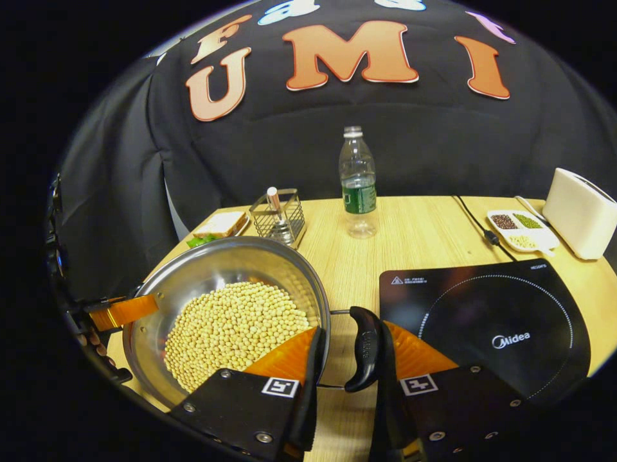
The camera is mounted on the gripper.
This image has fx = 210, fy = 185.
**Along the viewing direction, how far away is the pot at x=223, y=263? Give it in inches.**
10.5 inches.

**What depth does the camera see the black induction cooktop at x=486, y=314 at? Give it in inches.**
5.4 inches.

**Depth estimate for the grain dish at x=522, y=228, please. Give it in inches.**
10.0 inches.

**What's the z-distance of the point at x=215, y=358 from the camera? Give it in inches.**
6.8 inches.

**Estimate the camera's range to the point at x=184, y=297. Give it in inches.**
9.8 inches.

